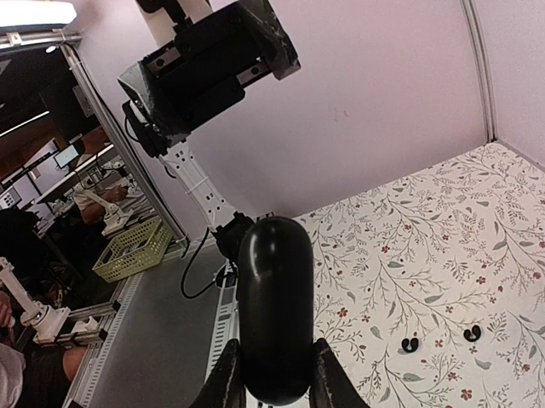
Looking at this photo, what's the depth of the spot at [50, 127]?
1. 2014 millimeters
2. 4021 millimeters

2. 4021 millimeters

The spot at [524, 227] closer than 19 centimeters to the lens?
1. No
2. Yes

1. No

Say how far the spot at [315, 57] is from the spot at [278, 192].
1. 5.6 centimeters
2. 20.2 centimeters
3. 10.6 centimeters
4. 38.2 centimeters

4. 38.2 centimeters

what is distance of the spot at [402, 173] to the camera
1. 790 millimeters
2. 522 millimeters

1. 790 millimeters

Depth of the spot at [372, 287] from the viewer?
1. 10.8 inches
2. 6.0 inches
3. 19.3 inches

3. 19.3 inches

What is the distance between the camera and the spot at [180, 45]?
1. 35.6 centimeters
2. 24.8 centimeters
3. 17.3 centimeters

3. 17.3 centimeters

